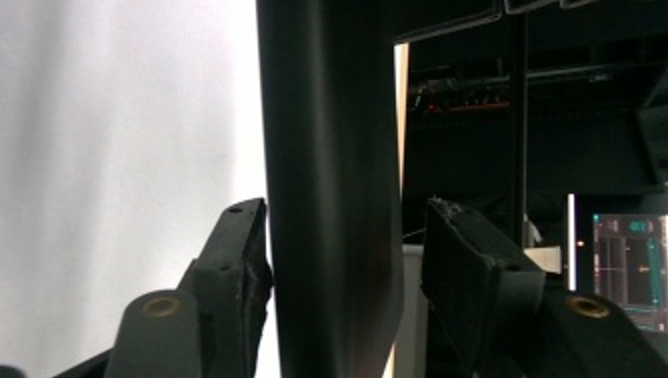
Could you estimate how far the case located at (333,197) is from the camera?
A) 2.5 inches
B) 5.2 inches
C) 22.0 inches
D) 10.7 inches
A

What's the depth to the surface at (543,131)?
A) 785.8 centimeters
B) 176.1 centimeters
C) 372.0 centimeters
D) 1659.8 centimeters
B

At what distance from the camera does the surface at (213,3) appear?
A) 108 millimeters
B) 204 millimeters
B

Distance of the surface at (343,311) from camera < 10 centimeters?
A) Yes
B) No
A

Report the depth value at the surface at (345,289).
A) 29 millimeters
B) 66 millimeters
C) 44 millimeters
B

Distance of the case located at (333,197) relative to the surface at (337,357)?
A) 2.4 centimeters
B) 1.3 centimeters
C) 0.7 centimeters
A

